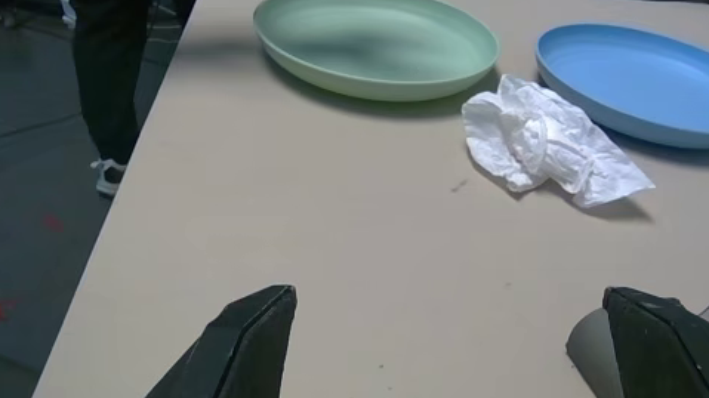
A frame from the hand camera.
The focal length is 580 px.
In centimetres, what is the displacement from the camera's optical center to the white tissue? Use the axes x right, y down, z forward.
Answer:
(8.1, -7.1, 34.0)
